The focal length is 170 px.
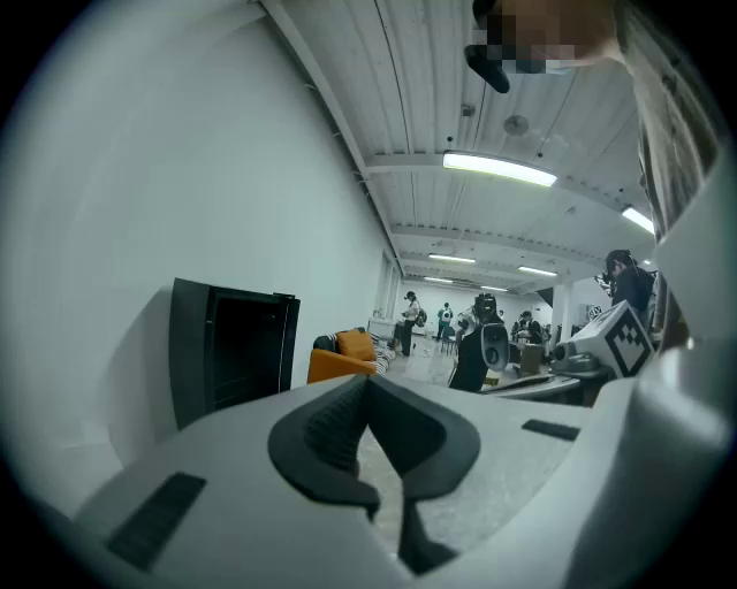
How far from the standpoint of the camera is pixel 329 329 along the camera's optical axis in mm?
1995

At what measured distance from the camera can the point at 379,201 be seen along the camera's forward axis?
2.44m

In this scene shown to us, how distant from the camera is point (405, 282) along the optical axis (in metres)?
5.21

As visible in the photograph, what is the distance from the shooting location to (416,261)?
14.732 ft

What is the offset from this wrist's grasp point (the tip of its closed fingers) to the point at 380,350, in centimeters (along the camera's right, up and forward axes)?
(19.1, -79.7, 236.7)

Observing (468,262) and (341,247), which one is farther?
(468,262)

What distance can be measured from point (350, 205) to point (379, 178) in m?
0.68

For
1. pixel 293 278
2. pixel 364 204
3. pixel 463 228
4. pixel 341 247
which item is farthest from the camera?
pixel 463 228

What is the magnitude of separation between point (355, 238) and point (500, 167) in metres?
1.85

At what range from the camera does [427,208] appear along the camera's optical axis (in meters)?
2.71

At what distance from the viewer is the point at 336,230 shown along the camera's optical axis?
5.960 feet

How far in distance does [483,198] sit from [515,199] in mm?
486

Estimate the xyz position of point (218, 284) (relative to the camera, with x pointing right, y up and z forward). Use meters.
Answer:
(-0.761, 0.041, 0.730)

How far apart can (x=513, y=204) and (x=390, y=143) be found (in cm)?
198.8

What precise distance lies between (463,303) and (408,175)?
12.844 feet

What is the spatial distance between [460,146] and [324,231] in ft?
5.63

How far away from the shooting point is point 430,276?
16.250 feet

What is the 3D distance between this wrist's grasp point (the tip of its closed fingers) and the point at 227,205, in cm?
105.3

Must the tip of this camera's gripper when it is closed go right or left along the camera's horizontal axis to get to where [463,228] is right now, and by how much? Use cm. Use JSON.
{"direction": "right", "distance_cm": 188.9}

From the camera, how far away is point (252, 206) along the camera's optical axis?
0.84m

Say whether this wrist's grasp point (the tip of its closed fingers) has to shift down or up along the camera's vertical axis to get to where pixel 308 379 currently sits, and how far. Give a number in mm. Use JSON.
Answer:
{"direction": "down", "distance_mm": 842}

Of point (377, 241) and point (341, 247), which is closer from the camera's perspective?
point (341, 247)

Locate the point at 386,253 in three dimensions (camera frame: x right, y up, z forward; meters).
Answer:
(0.469, 0.952, 4.145)

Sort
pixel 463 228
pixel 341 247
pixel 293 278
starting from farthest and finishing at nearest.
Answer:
pixel 463 228 → pixel 341 247 → pixel 293 278

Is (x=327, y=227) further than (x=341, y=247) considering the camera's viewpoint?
No

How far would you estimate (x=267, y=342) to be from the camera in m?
0.73

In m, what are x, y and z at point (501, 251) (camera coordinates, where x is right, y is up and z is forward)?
(3.171, 0.978, 3.448)
